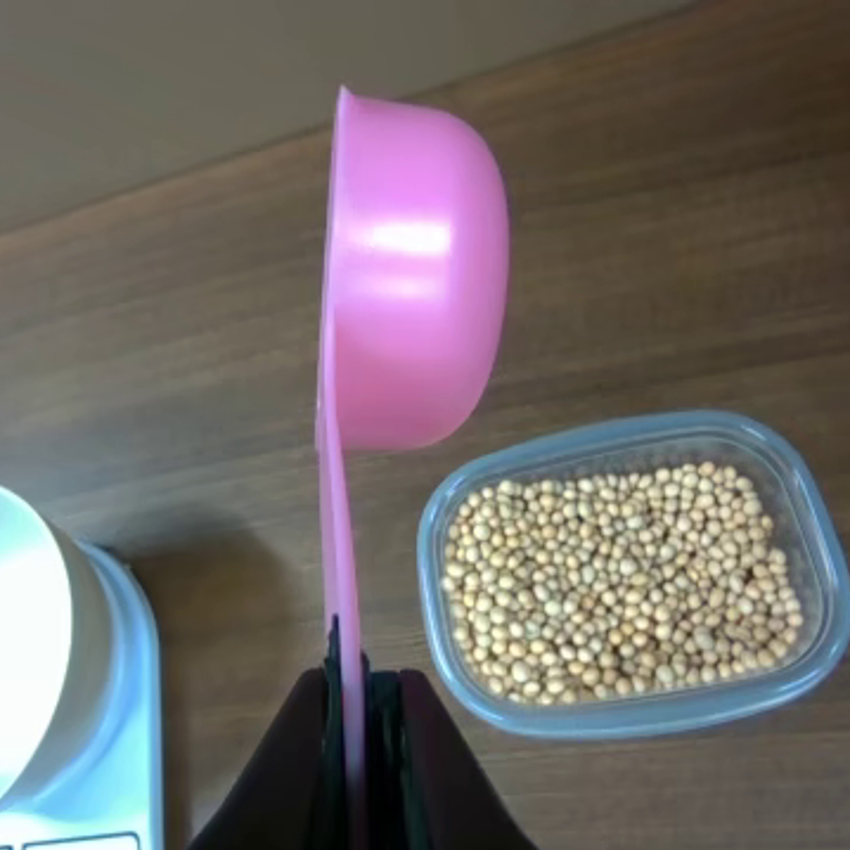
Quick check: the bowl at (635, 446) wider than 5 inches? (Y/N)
Y
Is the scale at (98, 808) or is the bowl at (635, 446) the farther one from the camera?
the scale
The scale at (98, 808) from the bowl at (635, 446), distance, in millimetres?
314 millimetres
